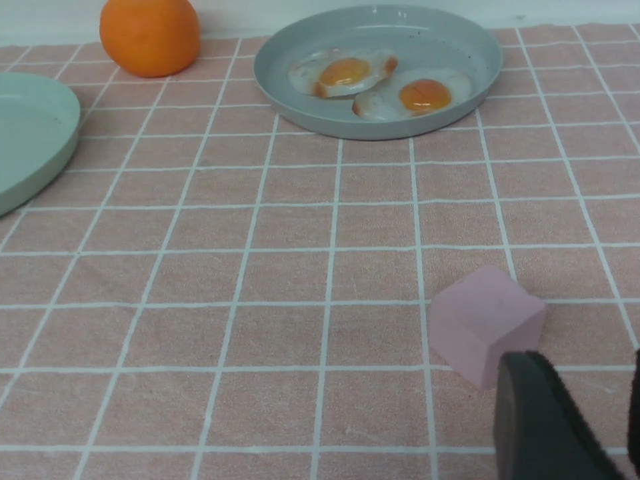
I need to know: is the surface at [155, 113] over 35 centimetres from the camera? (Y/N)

Y.

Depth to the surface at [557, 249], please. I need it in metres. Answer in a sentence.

The z-distance from the camera to the surface at [557, 249] is 0.321 metres.

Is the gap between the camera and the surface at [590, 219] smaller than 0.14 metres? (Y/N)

N.

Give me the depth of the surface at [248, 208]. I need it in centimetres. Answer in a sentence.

From the viewpoint of this photo, the surface at [248, 208] is 36.9 centimetres away.

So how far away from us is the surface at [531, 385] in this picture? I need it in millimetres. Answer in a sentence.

The depth of the surface at [531, 385] is 94 millimetres.

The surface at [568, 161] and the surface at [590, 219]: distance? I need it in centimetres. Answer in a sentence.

The 3D distance between the surface at [568, 161] and the surface at [590, 219] comes to 5.7 centimetres.

